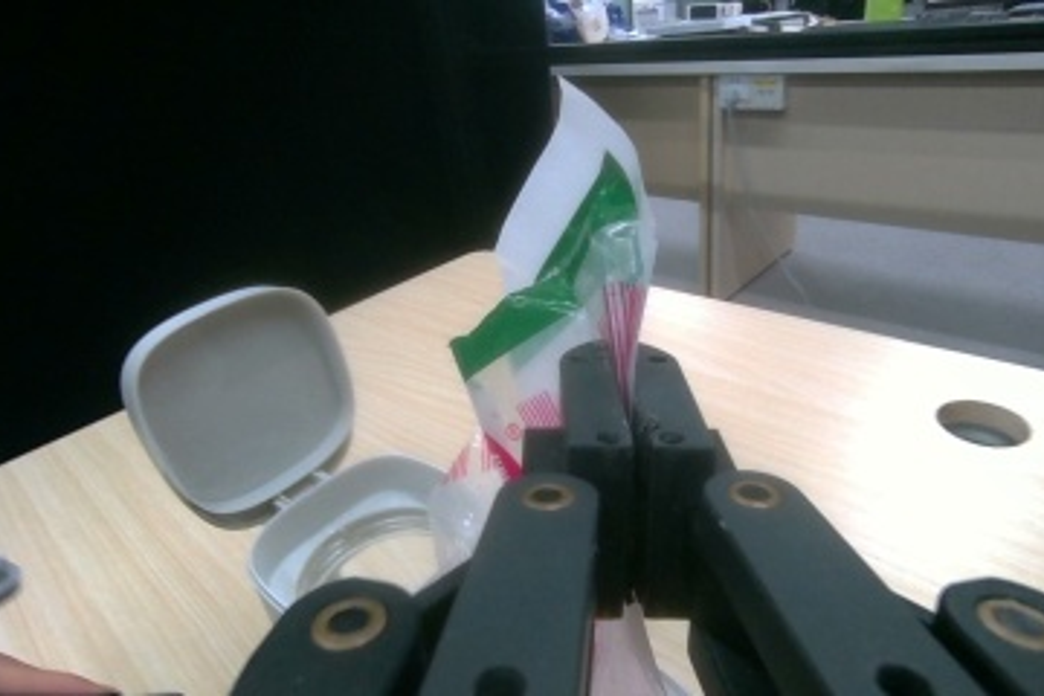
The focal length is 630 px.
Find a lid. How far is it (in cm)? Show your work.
Position in the image: (236, 375)
Edges: (145, 448), (336, 352)
Span in pixels = √((336 − 145)² + (448 − 352)²) = 214 px
True span ≈ 7.4 cm
Distance = focal length × true span / span in pixels = 630 × 7.4 / 214 = 21.8 cm
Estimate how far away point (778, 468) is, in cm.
37.3
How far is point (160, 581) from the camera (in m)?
0.348
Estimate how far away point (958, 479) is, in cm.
34.9
